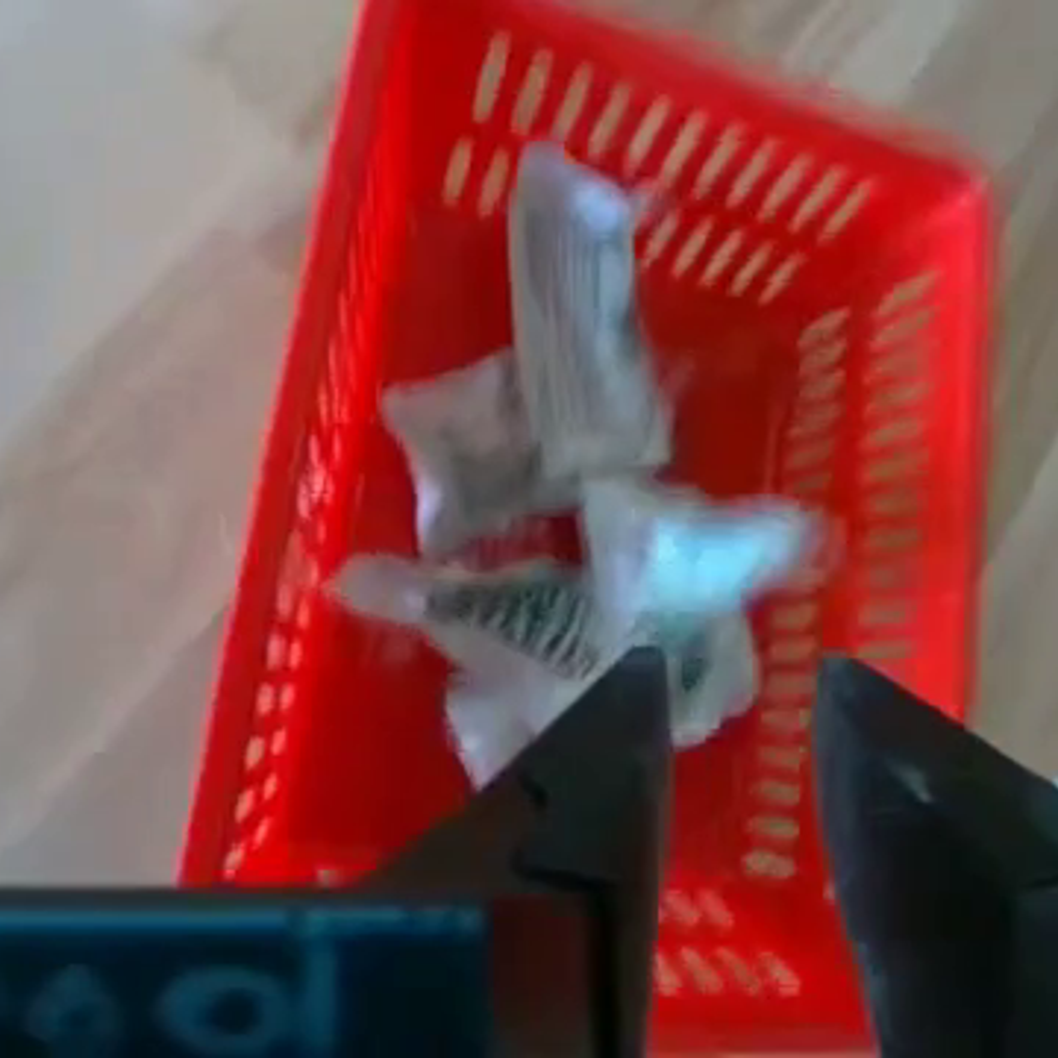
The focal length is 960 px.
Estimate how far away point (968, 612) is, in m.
0.161
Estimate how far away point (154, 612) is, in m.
0.164
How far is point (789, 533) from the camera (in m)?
0.176
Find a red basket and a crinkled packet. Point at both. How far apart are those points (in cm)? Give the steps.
Red basket: pixel (818, 224), depth ≈ 19.0 cm
Crinkled packet: pixel (595, 401), depth ≈ 18.2 cm
Gap in the image plane ≈ 5.7 cm
Depth gap = 19.0 - 18.2 = 0.8 cm
Total distance = sqrt(gap in the image plane^2 + depth gap^2) = sqrt(5.7^2 + 0.8^2) = 5.8 cm
